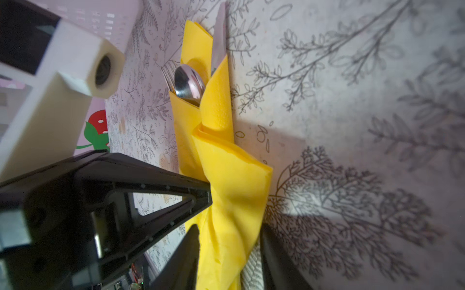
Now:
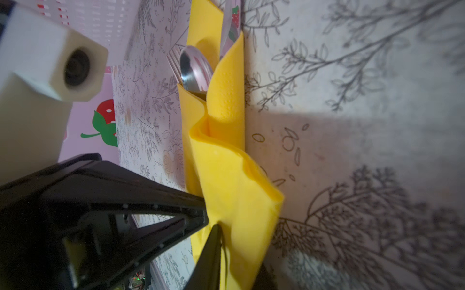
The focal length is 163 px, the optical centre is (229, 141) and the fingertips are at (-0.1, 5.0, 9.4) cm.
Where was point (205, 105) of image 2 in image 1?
[197, 111]
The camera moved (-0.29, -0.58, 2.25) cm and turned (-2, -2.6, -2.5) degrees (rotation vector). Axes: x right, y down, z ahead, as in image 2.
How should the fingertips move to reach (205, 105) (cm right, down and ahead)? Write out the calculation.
Match in image 1: (197, 111)
Lens distortion: small
With the camera's turn undone = (197, 111) rotated by (2, 2.6, 2.5) degrees = (206, 104)
Shift in x = 206 − 205 = 1 px, too small to triangulate
Estimated depth ≈ 9.1 cm
Right of the camera = (x − centre x) × depth / focal length = (205 − 229) × 9.1 / 163 = -1.3 cm
Down from the camera = (y − centre y) × depth / focal length = (105 − 141) × 9.1 / 163 = -2.0 cm
Offset = (right, down, depth) − fingertips = (-1.3, -2.0, 9.1) − (-0.1, 5.0, 9.4) = (-1.2, -7.0, -0.3) cm
Would closing now pinch that exact spot? no
